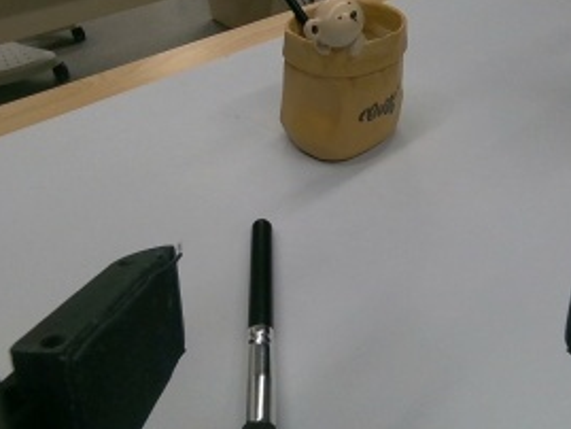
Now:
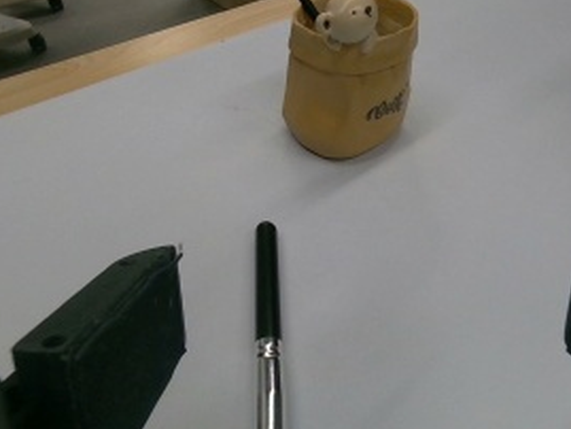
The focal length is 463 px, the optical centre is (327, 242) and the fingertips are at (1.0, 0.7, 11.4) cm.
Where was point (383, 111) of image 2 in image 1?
[374, 113]
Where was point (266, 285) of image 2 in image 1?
[259, 279]
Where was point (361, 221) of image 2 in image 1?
[355, 219]
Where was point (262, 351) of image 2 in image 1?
[253, 338]
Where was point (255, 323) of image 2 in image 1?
[248, 316]
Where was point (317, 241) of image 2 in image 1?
[311, 238]
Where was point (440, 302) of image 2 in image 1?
[432, 296]
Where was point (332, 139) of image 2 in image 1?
[326, 141]
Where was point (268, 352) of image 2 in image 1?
[260, 339]
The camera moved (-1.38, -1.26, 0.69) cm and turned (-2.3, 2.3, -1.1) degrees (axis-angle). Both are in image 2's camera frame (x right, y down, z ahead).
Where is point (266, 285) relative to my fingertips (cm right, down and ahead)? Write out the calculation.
Same point in image 1: (259, 279)
Lens distortion: small
Corrected for the turn = (259, 279) rotated by (2.3, -2.3, 1.1) degrees = (240, 259)
Disparity in x = 240 − 266 = -26 px
Pixels from centre = 240 − 327 = -87 px
Depth = (focal length × move right − pixels from centre × move ahead) / disparity = (463 × (-1.38) − (-87) × 0.69) / (-26) = (-638.94 − (-60.03)) / (-26) = -578.91 / (-26) = 22.3 cm
Right of the camera = (x − centre x) × depth / focal length = (266 − 327) × 22.3 / 463 = -2.9 cm
Down from the camera = (y − centre y) × depth / focal length = (285 − 242) × 22.3 / 463 = 2.1 cm
Offset = (right, down, depth) − fingertips = (-2.9, 2.1, 22.3) − (1.0, 0.7, 11.4) = (-3.9, 1.4, 10.9) cm
Is that point where the fingertips would close? no
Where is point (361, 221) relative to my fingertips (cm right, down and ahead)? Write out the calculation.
Same point in image 1: (355, 219)
Lens distortion: small
Corrected for the turn = (355, 219) rotated by (2.3, -2.3, 1.1) degrees = (337, 201)
Disparity in x = 337 − 361 = -24 px
Pixels from centre = 337 − 327 = 10 px
Depth = (focal length × move right − pixels from centre × move ahead) / disparity = (463 × (-1.38) − 10 × 0.69) / (-24) = (-638.94 − 6.9) / (-24) = -645.84 / (-24) = 26.9 cm
Right of the camera = (x − centre x) × depth / focal length = (361 − 327) × 26.9 / 463 = 2.0 cm
Down from the camera = (y − centre y) × depth / focal length = (221 − 242) × 26.9 / 463 = -1.2 cm
Offset = (right, down, depth) − fingertips = (2.0, -1.2, 26.9) − (1.0, 0.7, 11.4) = (1.0, -1.9, 15.5) cm
Is that point where the fingertips would close? no
